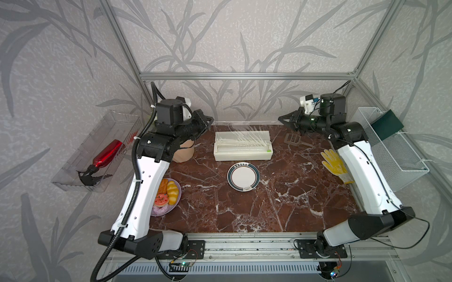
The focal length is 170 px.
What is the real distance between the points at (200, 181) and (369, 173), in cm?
76.9
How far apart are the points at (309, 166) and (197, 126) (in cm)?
75.3
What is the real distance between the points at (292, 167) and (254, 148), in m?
0.252
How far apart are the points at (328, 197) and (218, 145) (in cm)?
65.7
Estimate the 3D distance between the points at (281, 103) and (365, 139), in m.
0.717
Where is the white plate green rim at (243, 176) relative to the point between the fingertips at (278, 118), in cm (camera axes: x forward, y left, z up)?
29.4, 12.8, -28.9
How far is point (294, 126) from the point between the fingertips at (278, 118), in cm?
9.4
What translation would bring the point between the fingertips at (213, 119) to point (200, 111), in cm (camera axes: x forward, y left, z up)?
-9.1, 2.9, 1.2
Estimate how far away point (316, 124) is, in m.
0.558
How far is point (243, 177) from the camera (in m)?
0.965
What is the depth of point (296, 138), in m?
1.131
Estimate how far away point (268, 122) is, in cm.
66.9
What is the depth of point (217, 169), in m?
1.015
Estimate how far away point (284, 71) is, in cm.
96.8
